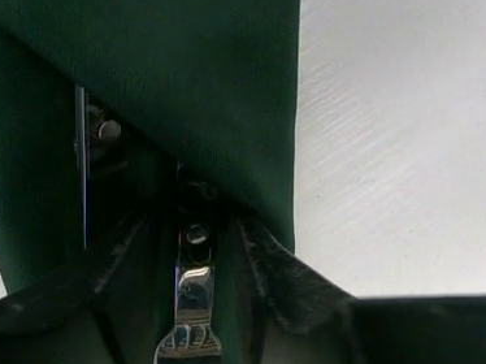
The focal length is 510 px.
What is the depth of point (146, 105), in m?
0.13
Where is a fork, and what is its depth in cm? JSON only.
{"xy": [187, 358], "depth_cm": 15.2}
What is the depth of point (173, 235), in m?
0.14
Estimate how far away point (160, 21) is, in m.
0.12
